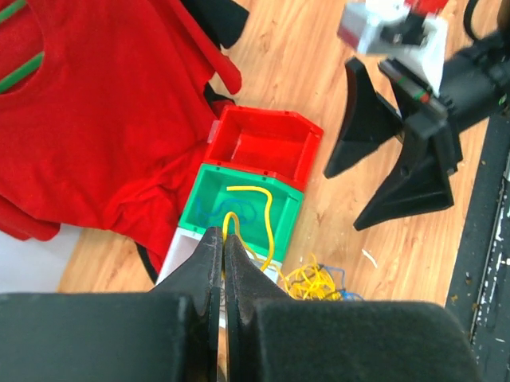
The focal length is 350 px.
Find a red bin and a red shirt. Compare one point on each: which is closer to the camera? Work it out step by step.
Red bin: at (264, 143), depth ≈ 66.8 cm
Red shirt: at (74, 150), depth ≈ 58.3 cm
Comparison: 58.3 < 66.8
Closer: red shirt
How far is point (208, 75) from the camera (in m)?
0.57
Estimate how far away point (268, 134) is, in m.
0.66
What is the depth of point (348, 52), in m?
0.66
